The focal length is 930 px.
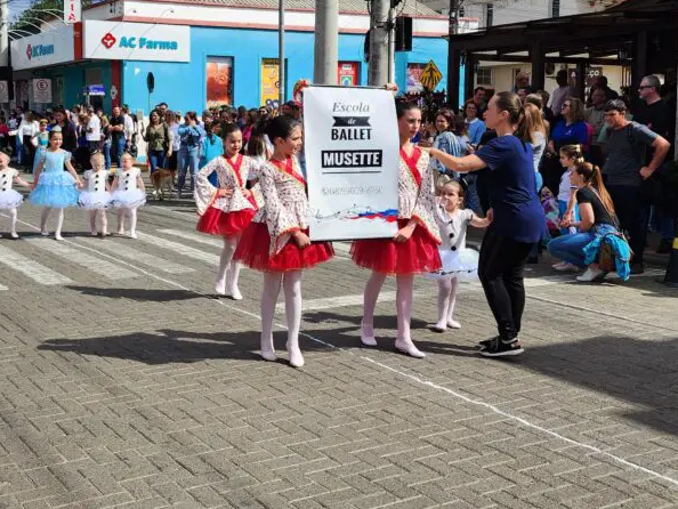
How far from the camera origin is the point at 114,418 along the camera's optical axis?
568 cm

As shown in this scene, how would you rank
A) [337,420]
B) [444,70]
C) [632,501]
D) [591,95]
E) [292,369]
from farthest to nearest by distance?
[444,70], [591,95], [292,369], [337,420], [632,501]

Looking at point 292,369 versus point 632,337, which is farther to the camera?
point 632,337

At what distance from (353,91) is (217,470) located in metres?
3.18

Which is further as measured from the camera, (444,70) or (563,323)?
(444,70)

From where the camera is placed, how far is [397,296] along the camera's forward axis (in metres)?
7.36

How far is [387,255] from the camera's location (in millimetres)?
7165

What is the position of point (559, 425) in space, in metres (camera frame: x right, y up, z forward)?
(1.31, -1.02, 5.92)

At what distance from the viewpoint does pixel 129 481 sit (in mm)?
4759

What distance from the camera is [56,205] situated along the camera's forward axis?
13.5m

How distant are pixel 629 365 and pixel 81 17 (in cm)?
3446

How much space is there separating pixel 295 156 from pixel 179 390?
6.28ft

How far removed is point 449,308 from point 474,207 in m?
6.25

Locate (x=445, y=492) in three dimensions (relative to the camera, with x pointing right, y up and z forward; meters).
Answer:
(0.52, -1.18, 4.84)

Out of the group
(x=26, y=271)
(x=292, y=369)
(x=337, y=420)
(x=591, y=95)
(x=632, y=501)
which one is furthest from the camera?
(x=591, y=95)

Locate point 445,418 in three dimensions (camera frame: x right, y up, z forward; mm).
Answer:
(642, -1007, 5968)

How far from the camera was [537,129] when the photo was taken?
24.3ft

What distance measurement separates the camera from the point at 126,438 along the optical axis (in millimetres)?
5343

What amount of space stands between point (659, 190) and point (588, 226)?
83.3 inches

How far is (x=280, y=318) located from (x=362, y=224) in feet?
6.09

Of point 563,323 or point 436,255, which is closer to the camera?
point 436,255

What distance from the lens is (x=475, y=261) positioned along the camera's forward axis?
838 cm

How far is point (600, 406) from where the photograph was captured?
6310mm
